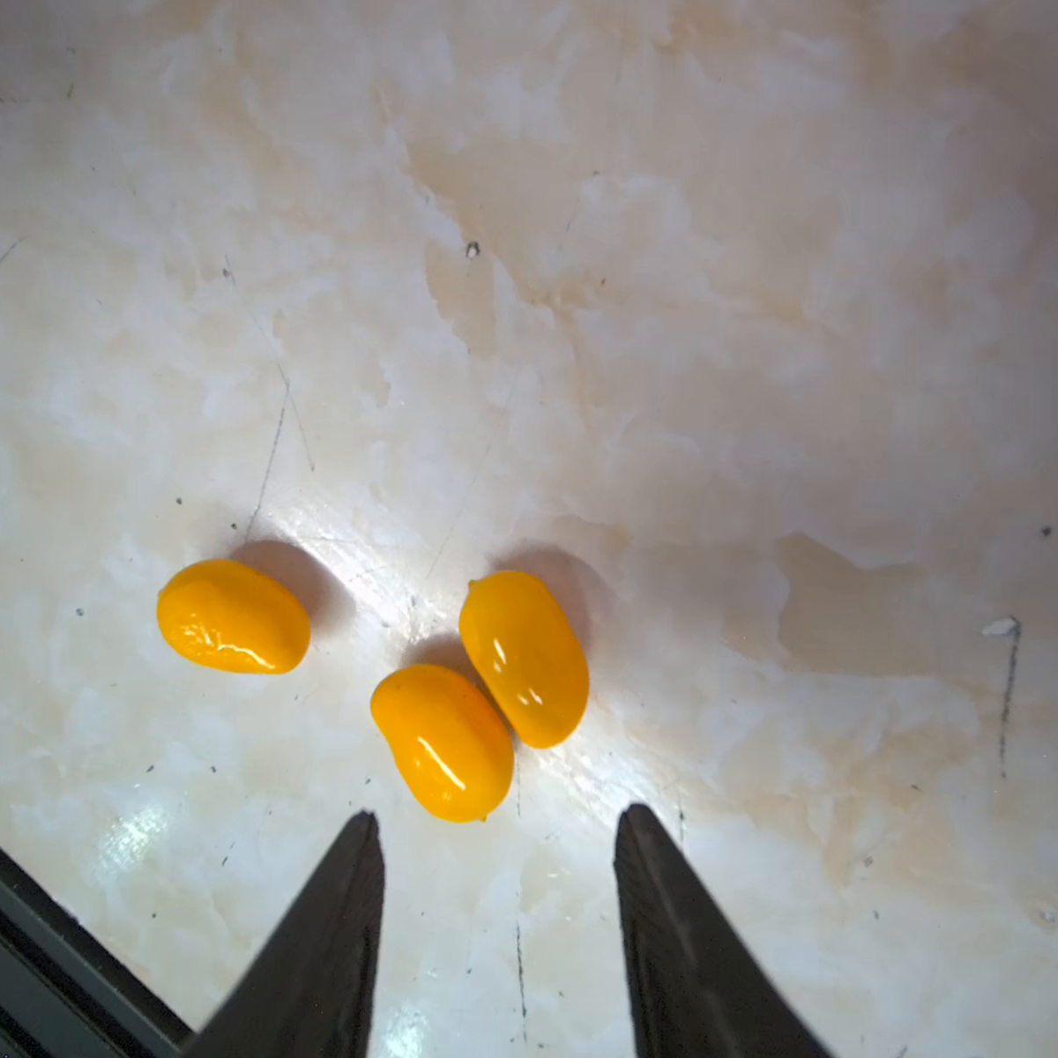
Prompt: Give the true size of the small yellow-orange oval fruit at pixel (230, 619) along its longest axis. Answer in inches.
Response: 1.4 inches

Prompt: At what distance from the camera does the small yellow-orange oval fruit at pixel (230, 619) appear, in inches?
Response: 5.6 inches

